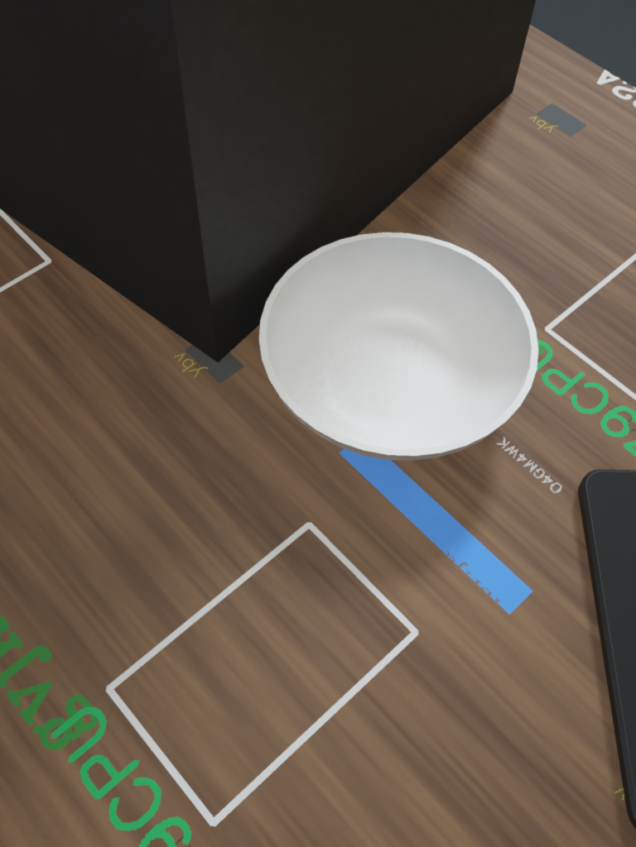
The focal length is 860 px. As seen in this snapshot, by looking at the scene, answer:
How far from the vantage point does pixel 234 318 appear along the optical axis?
395mm

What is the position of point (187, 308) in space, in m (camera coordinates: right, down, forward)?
(-0.059, -0.052, 0.388)

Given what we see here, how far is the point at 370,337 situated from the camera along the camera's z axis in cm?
41.1

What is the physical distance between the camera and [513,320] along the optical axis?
392 mm

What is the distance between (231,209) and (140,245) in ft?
0.18

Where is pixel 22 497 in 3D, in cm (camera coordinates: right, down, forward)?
(-12.6, 3.2, 36.7)

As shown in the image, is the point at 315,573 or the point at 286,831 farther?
the point at 315,573

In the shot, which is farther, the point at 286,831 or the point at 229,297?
the point at 229,297

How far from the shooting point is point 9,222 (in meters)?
0.45

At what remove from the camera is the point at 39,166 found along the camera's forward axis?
0.39 m

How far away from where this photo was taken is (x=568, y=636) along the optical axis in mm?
341

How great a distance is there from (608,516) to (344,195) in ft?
0.63

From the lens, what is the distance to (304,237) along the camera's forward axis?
405 mm

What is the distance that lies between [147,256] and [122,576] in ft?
0.45

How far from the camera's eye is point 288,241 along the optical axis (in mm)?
395

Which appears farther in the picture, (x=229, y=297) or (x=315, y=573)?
(x=229, y=297)

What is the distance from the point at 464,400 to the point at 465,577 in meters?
0.08
